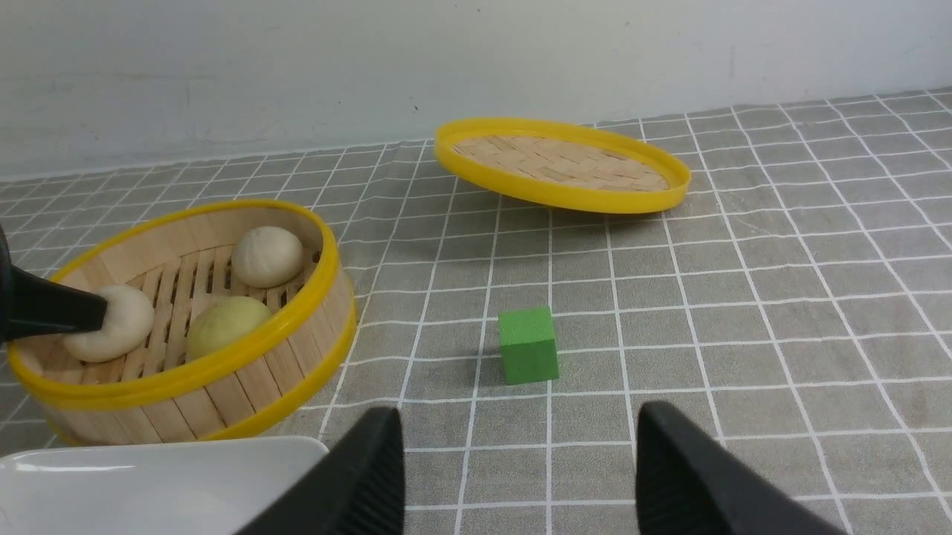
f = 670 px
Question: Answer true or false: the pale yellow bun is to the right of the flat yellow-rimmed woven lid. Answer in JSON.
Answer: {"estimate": "false"}

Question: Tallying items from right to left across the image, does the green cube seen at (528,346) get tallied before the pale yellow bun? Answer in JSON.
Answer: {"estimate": "yes"}

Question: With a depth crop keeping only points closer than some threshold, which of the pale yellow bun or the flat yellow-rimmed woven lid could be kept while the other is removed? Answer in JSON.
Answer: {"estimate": "the pale yellow bun"}

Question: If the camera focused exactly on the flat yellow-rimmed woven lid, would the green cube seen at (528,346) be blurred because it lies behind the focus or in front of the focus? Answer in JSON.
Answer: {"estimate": "in front of the focus"}

